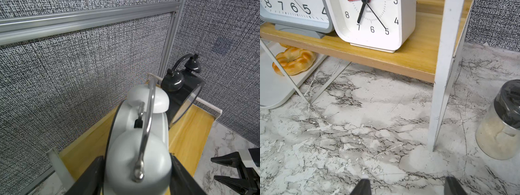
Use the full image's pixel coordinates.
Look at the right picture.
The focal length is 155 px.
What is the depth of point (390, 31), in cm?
16.8
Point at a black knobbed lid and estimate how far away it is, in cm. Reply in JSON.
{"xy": [515, 121], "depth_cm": 18.9}
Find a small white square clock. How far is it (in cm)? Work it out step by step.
Location: (371, 6)
Endpoints: (329, 9), (416, 9)
Apparent size = 416 - 329 = 87 px
Real size: about 9.2 cm
Distance from the camera = focal length * real size / apparent size = 155 * 9.2 / 87 = 16.4 cm
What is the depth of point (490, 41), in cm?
48.2
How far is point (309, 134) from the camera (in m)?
0.306
